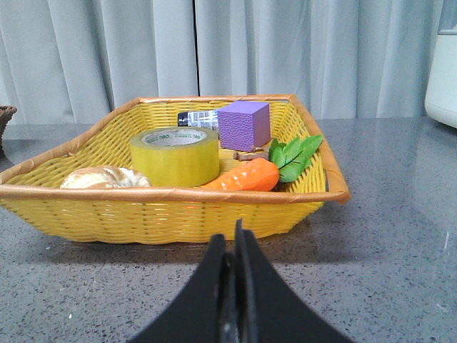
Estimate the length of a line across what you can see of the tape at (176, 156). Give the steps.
Real size: about 10.3 cm
Opposite edges: (131, 156), (218, 156)
Size in pixels = 218 - 131 = 87 px
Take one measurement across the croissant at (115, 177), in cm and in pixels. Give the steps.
Real size: about 8.1 cm
Opposite edges: (66, 177), (146, 177)
Size in pixels = 146 - 66 = 80 px
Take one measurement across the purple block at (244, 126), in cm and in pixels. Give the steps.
Real size: about 8.0 cm
Opposite edges: (218, 126), (270, 126)
Size in pixels = 270 - 218 = 52 px
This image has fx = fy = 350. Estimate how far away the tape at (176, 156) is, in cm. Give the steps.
Distance from the camera = focal length * real size / size in pixels = 350 * 10.3 / 87 = 41.4 cm
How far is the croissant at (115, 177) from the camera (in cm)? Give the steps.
Distance from the camera = focal length * real size / size in pixels = 350 * 8.1 / 80 = 35.4 cm
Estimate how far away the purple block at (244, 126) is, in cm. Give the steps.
Distance from the camera = focal length * real size / size in pixels = 350 * 8.0 / 52 = 53.8 cm
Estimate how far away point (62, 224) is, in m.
0.29
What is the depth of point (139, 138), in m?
0.44
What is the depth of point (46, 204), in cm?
27.0
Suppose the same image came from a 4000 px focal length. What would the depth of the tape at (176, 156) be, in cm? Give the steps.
Distance from the camera = focal length * real size / size in pixels = 4000 * 10.3 / 87 = 473.6 cm
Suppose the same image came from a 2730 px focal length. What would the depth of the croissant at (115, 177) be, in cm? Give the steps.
Distance from the camera = focal length * real size / size in pixels = 2730 * 8.1 / 80 = 276.4 cm
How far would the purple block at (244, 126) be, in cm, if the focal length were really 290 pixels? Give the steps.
Distance from the camera = focal length * real size / size in pixels = 290 * 8.0 / 52 = 44.6 cm
